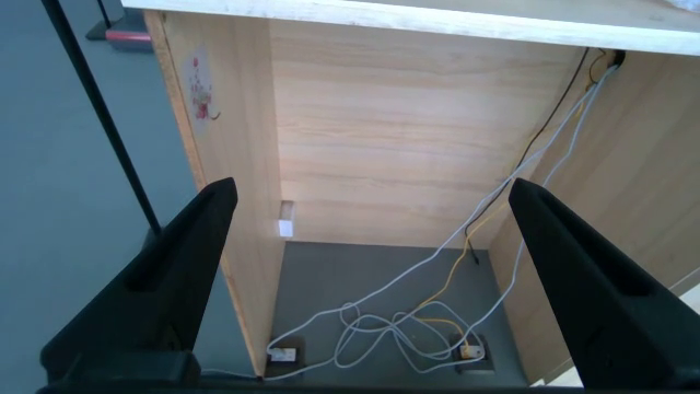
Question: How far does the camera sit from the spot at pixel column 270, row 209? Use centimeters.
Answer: 96.9 cm

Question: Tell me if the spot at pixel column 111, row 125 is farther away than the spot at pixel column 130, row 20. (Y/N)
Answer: N

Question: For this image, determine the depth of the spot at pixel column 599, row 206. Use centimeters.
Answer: 86.7 cm

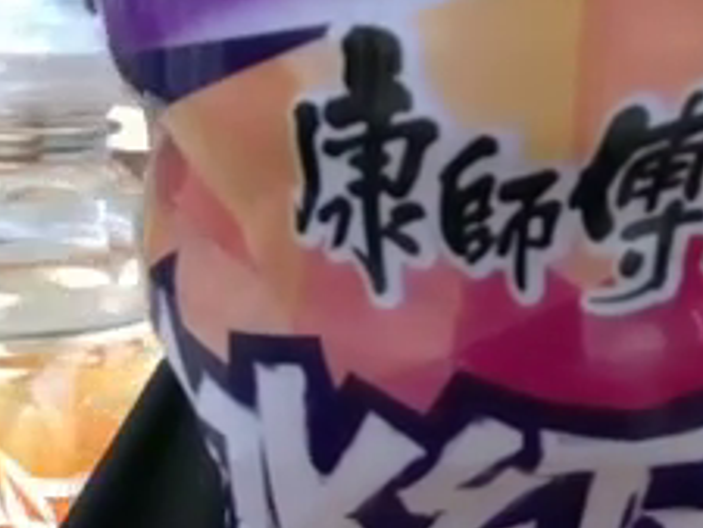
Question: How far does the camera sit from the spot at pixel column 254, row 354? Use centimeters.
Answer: 7.0 cm

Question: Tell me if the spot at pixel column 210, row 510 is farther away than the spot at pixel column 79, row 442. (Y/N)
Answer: N

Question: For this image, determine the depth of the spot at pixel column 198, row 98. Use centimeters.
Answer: 6.3 cm

